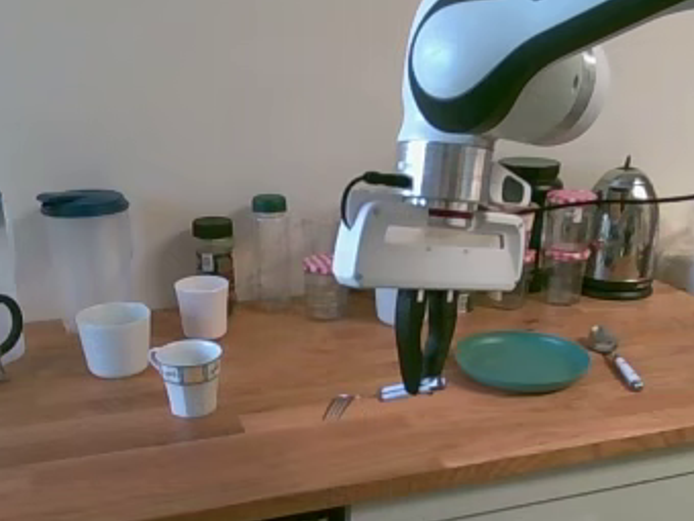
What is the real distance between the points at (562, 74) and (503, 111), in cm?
6.2
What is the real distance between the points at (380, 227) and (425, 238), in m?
0.052
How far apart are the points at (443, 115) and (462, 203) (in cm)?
12.6
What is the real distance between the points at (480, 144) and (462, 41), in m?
0.145
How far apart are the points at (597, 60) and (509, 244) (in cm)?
18.7
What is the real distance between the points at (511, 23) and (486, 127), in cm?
7.3
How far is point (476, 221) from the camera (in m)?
0.738
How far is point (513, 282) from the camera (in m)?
0.781
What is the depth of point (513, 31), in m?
0.538
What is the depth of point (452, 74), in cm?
56.1
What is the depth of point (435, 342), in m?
0.756
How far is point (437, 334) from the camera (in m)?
0.754
